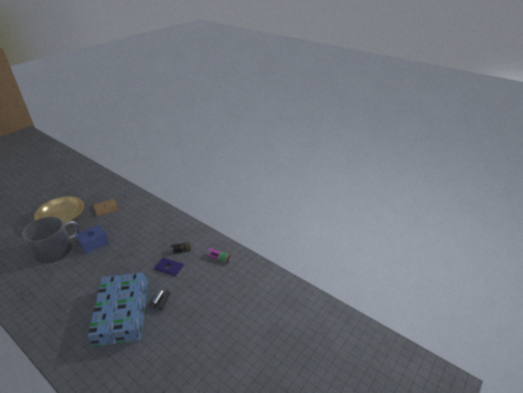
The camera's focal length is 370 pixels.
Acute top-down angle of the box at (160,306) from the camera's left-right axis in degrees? 78
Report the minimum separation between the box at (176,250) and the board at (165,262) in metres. 0.024
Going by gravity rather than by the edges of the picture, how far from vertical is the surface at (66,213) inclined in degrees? 88
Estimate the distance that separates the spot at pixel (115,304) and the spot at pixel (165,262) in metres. 0.184
